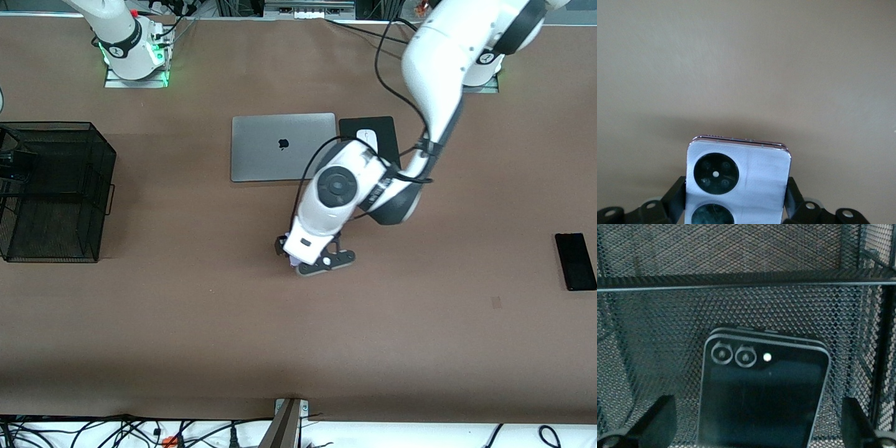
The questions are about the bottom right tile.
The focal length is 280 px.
How close are the fingertips to the black flip phone at (761, 397), distance-wise?
a) 0.104 m
b) 0.048 m
c) 0.022 m
d) 0.010 m
-> d
